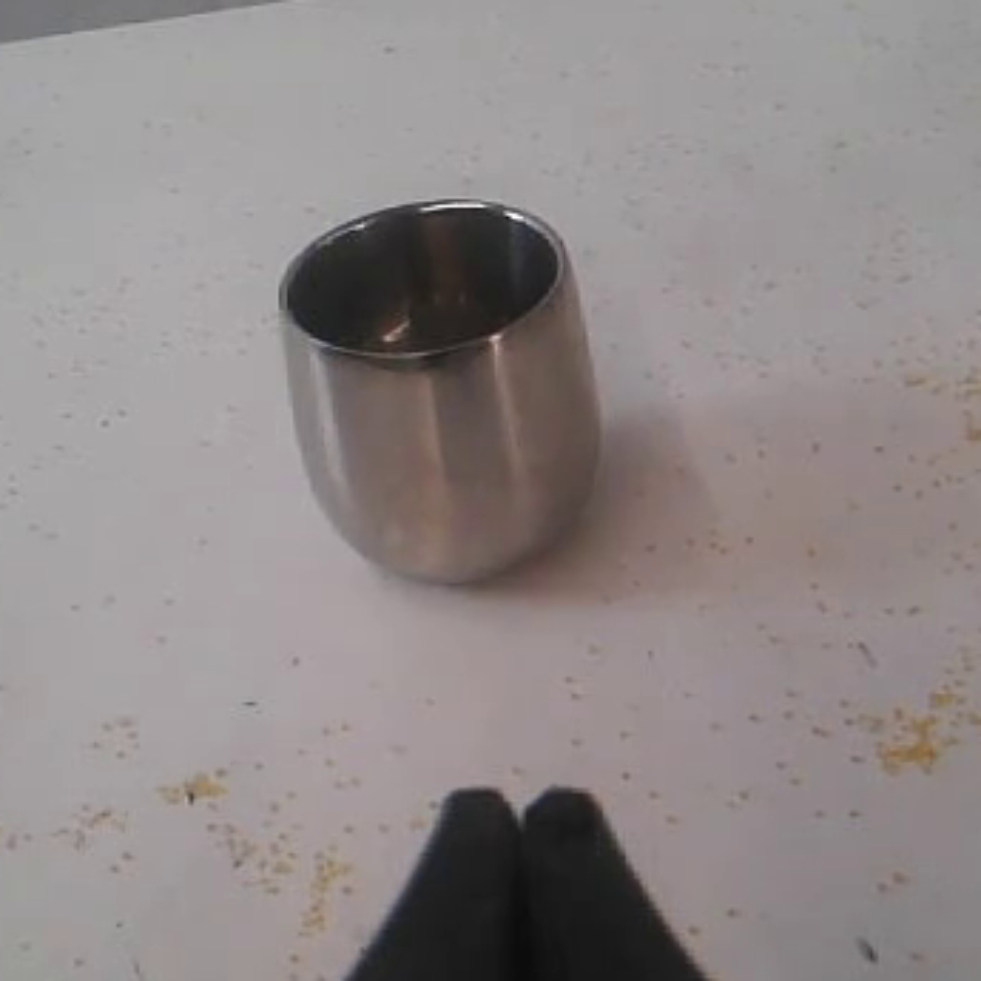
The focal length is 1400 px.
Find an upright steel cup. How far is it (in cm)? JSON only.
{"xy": [442, 385], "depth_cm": 30.4}
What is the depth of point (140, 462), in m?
0.41
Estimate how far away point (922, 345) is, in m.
0.41
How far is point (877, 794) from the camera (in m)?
0.29
